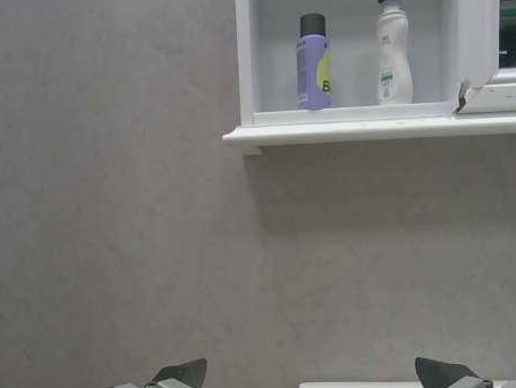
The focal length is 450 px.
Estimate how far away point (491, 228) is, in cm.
65.3
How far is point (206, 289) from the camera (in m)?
0.708
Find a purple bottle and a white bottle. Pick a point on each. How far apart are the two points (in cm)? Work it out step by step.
Purple bottle: at (313, 57), depth ≈ 56.9 cm
White bottle: at (394, 74), depth ≈ 56.7 cm
Difference in the image plane ≈ 10.6 cm
Depth difference = 56.9 − 56.7 = 0.2 cm
Total distance = √(difference in the image plane² + depth difference²) = √(10.6² + 0.2²) = 10.6 cm
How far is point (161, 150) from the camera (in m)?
0.688
